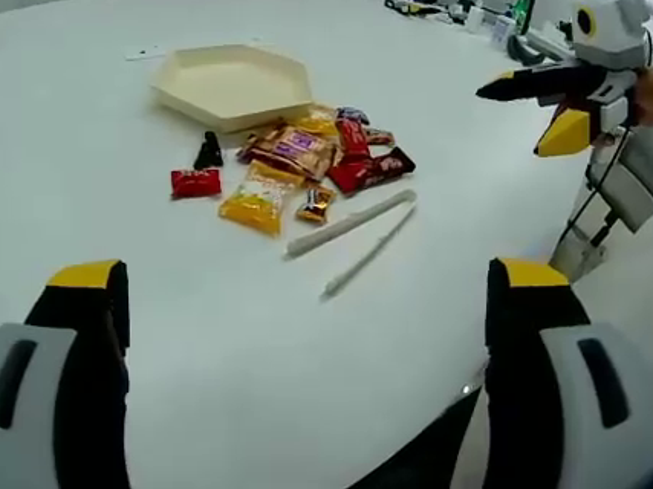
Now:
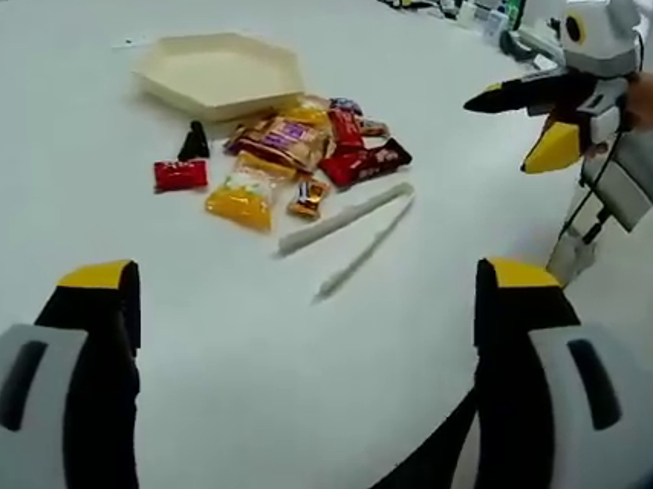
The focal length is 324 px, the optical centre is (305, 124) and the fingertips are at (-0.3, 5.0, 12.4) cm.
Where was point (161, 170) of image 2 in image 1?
[177, 178]
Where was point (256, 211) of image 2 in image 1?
[266, 217]
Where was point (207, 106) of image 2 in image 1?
[220, 117]
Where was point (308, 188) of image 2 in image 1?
[315, 195]
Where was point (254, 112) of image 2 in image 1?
[265, 122]
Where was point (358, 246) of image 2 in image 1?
[362, 250]
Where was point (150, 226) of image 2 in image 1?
[164, 233]
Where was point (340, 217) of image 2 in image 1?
[345, 223]
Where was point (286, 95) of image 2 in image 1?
[297, 106]
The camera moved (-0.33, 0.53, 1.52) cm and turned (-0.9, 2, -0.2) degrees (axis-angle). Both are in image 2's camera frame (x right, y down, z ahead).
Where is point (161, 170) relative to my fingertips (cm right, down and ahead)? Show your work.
In image 1: (177, 178)
Lens distortion: small
With the camera's turn undone = (177, 178) rotated by (0.9, -2, 0.2) degrees = (164, 173)
Shift in x = 164 − 161 = 3 px, too small to triangulate
Depth ≈ 24.8 cm
Right of the camera ≈ -12.0 cm
Down from the camera ≈ 3.8 cm
From the fingertips = (right, down, depth) − fingertips = (-12.0, 3.8, 24.8) − (-0.3, 5.0, 12.4) = (-11.7, -1.2, 12.4) cm
Between the fingers? no
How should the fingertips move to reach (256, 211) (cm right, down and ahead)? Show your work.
In image 1: (266, 217)
Lens distortion: small
With the camera's turn undone = (266, 217) rotated by (0.9, -2, 0.2) degrees = (254, 212)
Shift in x = 254 − 256 = -2 px, too small to triangulate
Depth ≈ 23.2 cm
Right of the camera ≈ -3.7 cm
Down from the camera ≈ 6.5 cm
From the fingertips = (right, down, depth) − fingertips = (-3.7, 6.5, 23.2) − (-0.3, 5.0, 12.4) = (-3.4, 1.5, 10.8) cm
Between the fingers? no
